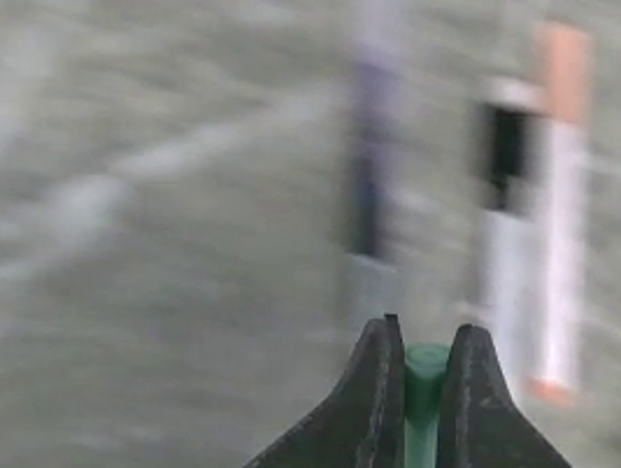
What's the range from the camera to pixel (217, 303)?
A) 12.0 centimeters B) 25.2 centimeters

B)

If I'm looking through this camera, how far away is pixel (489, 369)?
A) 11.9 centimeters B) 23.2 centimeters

A)

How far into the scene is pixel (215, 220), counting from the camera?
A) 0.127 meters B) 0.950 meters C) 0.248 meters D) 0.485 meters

C)

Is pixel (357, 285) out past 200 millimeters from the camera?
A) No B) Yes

B)

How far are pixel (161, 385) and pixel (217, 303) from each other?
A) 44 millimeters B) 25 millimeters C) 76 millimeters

B)

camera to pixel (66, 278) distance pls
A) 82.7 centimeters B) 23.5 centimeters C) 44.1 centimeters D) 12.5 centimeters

B)

